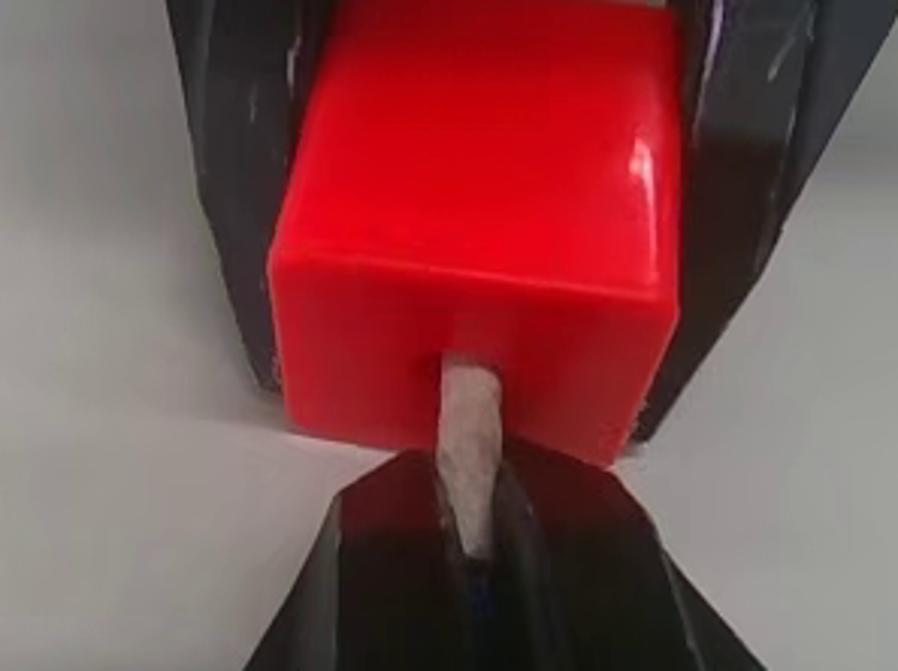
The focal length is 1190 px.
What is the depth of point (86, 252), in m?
0.121
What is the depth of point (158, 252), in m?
0.121
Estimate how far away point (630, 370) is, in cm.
9.2
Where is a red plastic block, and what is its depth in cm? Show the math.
Pixel: (482, 207)
Edge pixels: (285, 201), (676, 241)
Apparent span = √((676 − 285)² + (241 − 201)²) = 393 px
Physical span ≈ 2.9 cm
Depth = focal length × physical span / apparent span = 1190 × 2.9 / 393 = 8.8 cm
